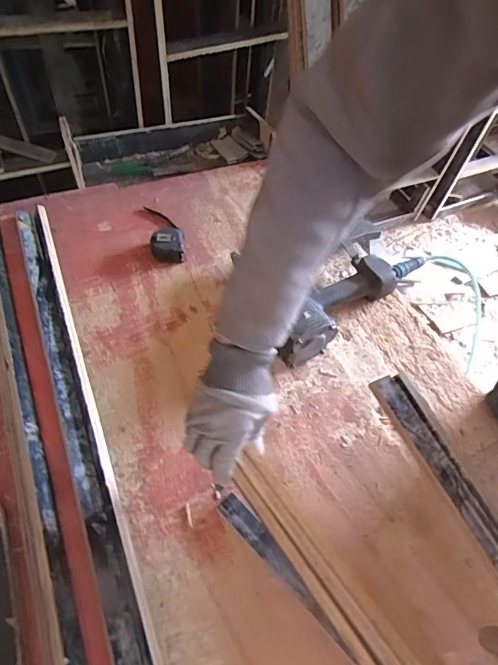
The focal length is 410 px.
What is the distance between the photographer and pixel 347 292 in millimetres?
691

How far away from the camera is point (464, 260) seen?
1.79m

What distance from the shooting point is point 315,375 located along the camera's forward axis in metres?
0.64

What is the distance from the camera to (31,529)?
0.46m

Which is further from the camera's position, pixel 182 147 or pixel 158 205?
pixel 182 147

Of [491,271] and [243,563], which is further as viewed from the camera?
[491,271]

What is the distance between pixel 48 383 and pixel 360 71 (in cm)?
52.3

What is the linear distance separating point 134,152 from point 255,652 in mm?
952

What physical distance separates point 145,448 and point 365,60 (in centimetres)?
49.3

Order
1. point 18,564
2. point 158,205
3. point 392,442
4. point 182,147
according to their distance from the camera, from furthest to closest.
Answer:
1. point 182,147
2. point 158,205
3. point 392,442
4. point 18,564

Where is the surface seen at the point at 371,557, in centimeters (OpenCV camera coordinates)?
(14.7, 26.9, 51.1)

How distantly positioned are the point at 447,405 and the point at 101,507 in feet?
1.67

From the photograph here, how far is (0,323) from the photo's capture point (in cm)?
60.0

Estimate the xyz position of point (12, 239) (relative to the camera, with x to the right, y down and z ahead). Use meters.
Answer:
(-0.415, -0.163, 0.712)

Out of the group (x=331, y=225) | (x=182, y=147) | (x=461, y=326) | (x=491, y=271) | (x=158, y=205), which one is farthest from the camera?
(x=491, y=271)

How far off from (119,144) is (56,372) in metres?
0.60

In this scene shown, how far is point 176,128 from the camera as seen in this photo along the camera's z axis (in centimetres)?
97.3

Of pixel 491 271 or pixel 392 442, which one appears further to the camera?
pixel 491 271

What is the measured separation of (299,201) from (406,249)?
62.18 inches

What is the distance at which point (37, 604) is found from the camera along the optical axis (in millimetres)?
429

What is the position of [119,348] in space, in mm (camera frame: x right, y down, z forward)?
(-200, 24, 638)

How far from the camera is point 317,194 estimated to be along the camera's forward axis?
14.76 inches

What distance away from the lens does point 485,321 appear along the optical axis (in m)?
1.60
